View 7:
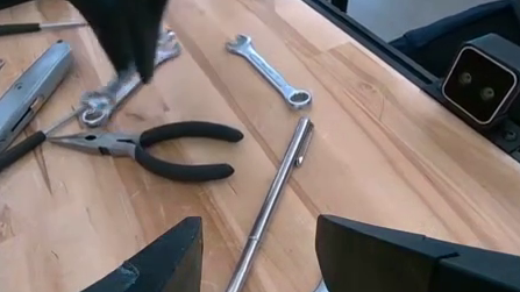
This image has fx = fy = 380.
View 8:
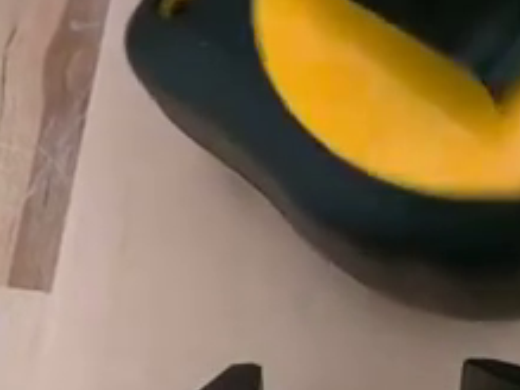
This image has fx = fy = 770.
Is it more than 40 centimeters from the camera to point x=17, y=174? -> nope
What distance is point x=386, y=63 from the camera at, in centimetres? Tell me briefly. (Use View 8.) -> The depth of point x=386, y=63 is 9.6 centimeters.
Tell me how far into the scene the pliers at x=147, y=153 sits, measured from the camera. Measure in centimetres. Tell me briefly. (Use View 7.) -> The pliers at x=147, y=153 lies at roughly 27.2 centimeters from the camera.
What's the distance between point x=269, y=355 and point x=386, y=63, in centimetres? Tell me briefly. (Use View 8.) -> A straight line from point x=269, y=355 to point x=386, y=63 would be 6.4 centimeters long.
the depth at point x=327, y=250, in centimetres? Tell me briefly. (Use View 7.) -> Point x=327, y=250 sits 10.3 centimeters from the camera.
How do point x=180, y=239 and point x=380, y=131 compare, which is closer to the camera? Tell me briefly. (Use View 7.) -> From the camera's viewpoint, the closer of point x=180, y=239 and point x=380, y=131 is point x=180, y=239.
